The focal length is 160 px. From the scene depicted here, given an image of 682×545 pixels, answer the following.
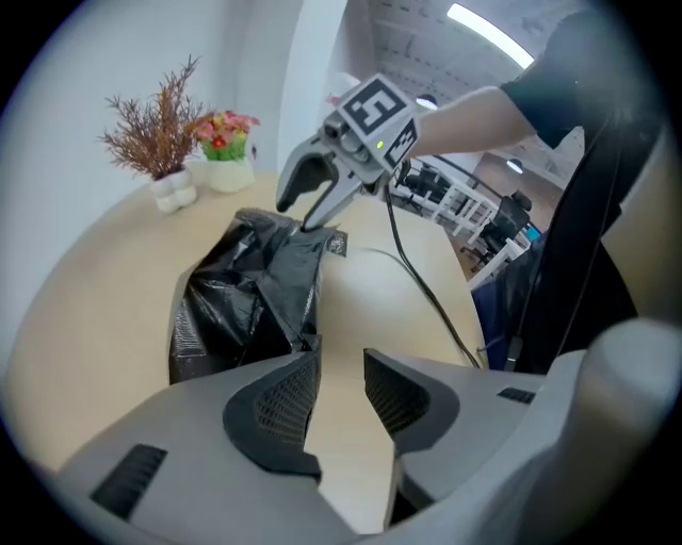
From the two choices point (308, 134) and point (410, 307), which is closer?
point (410, 307)

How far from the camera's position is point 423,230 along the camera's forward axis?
0.428 m

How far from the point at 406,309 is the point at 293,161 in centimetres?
27.9

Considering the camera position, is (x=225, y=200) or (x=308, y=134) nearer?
(x=225, y=200)

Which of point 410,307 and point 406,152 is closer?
point 406,152

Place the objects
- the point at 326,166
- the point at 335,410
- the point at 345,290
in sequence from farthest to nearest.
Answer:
the point at 345,290 > the point at 326,166 > the point at 335,410

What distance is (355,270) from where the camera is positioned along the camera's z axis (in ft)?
0.899

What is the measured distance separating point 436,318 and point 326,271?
0.209 m

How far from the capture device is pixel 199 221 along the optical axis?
26.1cm

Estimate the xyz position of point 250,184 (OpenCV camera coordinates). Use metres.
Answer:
(-0.232, -0.232, 0.375)

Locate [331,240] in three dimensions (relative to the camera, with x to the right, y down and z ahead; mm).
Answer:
(-9, -57, 301)

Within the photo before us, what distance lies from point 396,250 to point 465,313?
198 millimetres

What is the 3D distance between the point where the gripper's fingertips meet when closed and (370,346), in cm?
10.9

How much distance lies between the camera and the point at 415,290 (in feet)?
0.916

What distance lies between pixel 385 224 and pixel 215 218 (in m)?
0.390

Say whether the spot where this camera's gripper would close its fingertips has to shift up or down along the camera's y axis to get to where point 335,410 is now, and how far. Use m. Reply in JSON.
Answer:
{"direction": "down", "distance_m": 0.103}

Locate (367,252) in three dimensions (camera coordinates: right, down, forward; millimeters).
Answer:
(59, -34, 309)

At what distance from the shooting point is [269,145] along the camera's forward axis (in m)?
0.672

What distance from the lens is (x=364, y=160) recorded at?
15.5 cm

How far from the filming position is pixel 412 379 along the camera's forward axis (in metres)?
0.065

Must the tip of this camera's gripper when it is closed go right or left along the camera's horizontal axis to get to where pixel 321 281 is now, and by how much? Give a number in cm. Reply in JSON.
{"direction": "left", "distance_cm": 3.1}

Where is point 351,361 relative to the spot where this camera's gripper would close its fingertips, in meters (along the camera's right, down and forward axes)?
(0.010, 0.061, 0.074)

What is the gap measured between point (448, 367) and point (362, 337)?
0.476 ft

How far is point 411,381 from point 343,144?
21.5 cm

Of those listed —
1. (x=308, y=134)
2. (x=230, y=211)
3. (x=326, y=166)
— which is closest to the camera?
(x=326, y=166)

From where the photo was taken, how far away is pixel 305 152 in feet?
0.588

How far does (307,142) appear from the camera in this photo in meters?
0.177
